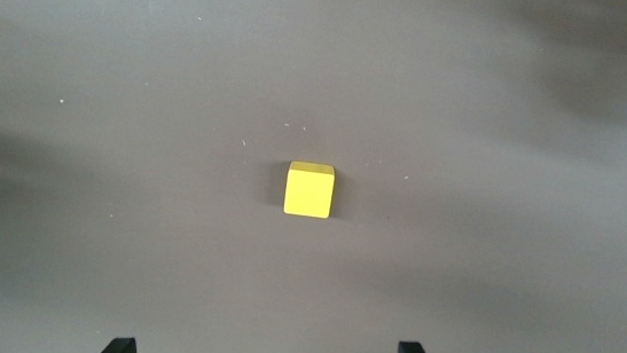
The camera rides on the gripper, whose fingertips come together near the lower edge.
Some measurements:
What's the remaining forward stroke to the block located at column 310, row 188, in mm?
315 mm
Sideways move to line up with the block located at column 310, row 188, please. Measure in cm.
right: 2.4 cm
